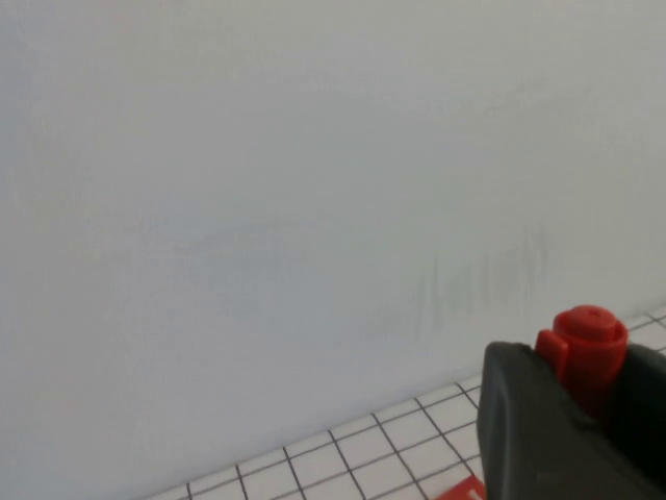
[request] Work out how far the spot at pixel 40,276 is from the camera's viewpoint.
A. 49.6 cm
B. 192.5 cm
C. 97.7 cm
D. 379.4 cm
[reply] A
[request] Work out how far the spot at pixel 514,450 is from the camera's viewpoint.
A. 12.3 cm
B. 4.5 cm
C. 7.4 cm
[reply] C
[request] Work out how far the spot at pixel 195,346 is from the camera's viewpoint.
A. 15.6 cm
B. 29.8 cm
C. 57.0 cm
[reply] C
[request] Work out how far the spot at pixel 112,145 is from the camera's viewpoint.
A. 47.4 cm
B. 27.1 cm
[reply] A
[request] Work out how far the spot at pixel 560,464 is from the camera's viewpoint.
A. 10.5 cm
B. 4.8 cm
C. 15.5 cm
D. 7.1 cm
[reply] D
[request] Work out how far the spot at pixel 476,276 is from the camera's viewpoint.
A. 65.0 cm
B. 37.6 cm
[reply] A
